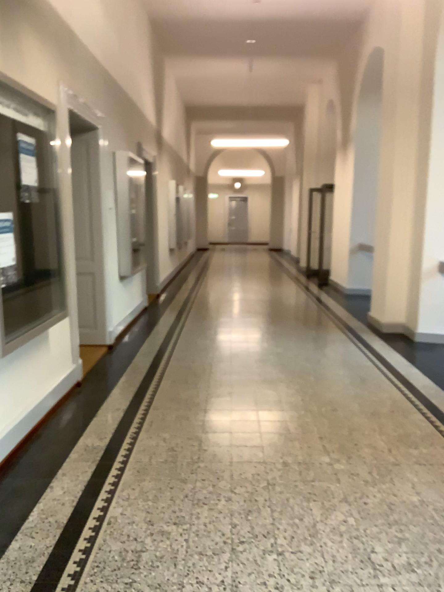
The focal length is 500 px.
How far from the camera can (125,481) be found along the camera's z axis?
2771 millimetres

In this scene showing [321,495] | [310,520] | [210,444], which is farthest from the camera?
[210,444]

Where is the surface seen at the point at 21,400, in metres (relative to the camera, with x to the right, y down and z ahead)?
(-1.29, 0.68, 3.20)

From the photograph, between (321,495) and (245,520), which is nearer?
(245,520)

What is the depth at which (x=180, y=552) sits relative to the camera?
7.23 feet

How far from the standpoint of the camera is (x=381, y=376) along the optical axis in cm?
454

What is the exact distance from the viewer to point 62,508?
2.51 metres

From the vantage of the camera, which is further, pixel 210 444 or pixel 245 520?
pixel 210 444

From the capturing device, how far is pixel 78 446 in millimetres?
3158

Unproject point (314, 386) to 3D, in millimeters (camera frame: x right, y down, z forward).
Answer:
(786, 789, 4289)

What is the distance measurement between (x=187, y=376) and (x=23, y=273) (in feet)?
6.26

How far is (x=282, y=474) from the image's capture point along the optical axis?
2.86m

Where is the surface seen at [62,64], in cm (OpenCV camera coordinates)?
(-130, -185, 403)

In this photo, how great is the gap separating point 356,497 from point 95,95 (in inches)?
165

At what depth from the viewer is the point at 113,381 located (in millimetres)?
4375

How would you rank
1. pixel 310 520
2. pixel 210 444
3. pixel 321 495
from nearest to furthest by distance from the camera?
pixel 310 520
pixel 321 495
pixel 210 444

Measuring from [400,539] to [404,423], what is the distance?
1371 millimetres

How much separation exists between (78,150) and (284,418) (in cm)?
318

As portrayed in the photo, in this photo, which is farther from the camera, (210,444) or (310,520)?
(210,444)

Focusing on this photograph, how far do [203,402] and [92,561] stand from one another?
1.86 m

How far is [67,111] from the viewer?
4.20m

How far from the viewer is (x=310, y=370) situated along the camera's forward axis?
472 centimetres

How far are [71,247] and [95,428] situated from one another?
141 centimetres
